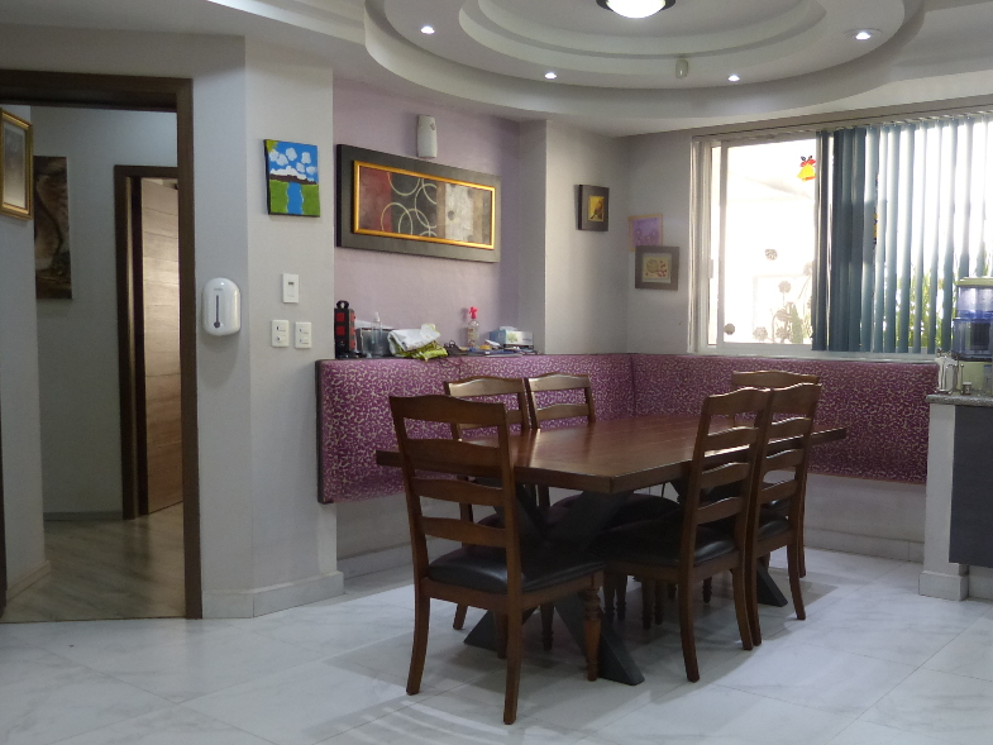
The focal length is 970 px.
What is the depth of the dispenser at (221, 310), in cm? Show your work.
Opposite edges: (220, 277), (221, 336)
Physical size ≈ 23.8 cm
Size in pixels = √((221 − 220)² + (336 − 277)²) = 59 px
Depth = focal length × physical size / size in pixels = 970 × 23.8 / 59 = 391.3 cm
